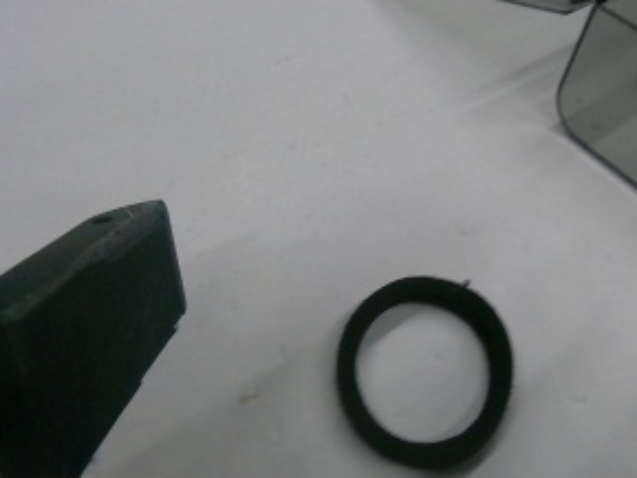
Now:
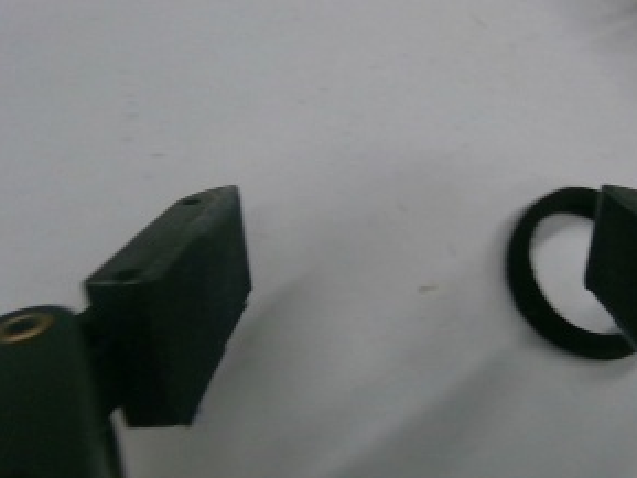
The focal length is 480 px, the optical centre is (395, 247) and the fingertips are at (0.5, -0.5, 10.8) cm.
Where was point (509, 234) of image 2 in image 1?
[342, 332]
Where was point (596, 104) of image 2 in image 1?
[461, 179]
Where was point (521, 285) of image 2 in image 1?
[346, 391]
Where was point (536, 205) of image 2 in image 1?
[375, 299]
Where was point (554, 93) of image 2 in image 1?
[417, 171]
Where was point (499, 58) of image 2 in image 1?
[363, 137]
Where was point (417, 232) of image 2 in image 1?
[246, 335]
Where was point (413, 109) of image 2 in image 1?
[263, 199]
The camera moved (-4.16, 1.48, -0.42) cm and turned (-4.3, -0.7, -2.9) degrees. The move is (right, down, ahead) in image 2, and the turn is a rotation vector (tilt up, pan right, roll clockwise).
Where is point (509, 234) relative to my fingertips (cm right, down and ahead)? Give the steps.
Match in image 1: (342, 332)
Lens distortion: small
With the camera's turn undone = (342, 332) rotated by (4.3, 0.7, 2.9) degrees = (345, 293)
Disparity in x = 345 − 509 = -164 px
Pixels from centre = 345 − 395 = -50 px
Depth = (focal length × move right − pixels from centre × move ahead) ÷ disparity = (480 × (-4.16) − (-50) × (-0.42)) ÷ (-164) = (-1996.8 − 21) ÷ (-164) = -2017.8 ÷ (-164) = 12.3 cm
Right of the camera = (x − centre x) × depth ÷ focal length = (509 − 395) × 12.3 ÷ 480 = 2.9 cm
Down from the camera = (y − centre y) × depth ÷ focal length = (234 − 247) × 12.3 ÷ 480 = -0.3 cm
From the fingertips = (right, down, depth) − fingertips = (2.9, -0.3, 12.3) − (0.5, -0.5, 10.8) = (2.4, 0.2, 1.5) cm
Would the fingertips close on that exact spot? maybe
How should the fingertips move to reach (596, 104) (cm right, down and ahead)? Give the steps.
Match in image 1: (461, 179)
Lens distortion: small
With the camera's turn undone = (461, 179) rotated by (4.3, 0.7, 2.9) degrees = (472, 145)
Disparity in x = 472 − 596 = -124 px
Pixels from centre = 472 − 395 = 77 px
Depth = (focal length × move right − pixels from centre × move ahead) ÷ disparity = (480 × (-4.16) − 77 × (-0.42)) ÷ (-124) = (-1996.8 − (-32.34)) ÷ (-124) = -1964.46 ÷ (-124) = 15.8 cm
Right of the camera = (x − centre x) × depth ÷ focal length = (596 − 395) × 15.8 ÷ 480 = 6.6 cm
Down from the camera = (y − centre y) × depth ÷ focal length = (104 − 247) × 15.8 ÷ 480 = -4.7 cm
From the fingertips = (right, down, depth) − fingertips = (6.6, -4.7, 15.8) − (0.5, -0.5, 10.8) = (6.1, -4.2, 5.0) cm
Would the fingertips close on that exact spot? no
